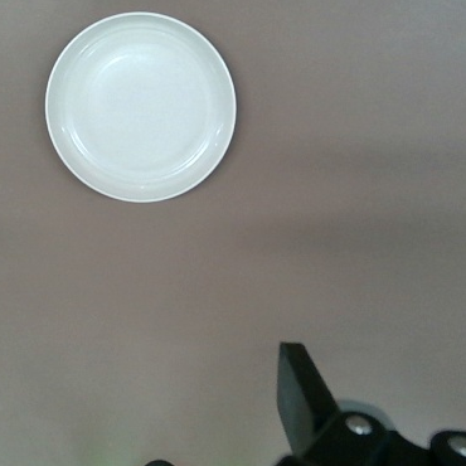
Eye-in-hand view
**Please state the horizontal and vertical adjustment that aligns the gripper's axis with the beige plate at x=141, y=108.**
Left: 1.8 cm, then up: 8.9 cm.

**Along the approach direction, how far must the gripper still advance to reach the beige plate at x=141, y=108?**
Approx. 37.4 cm.

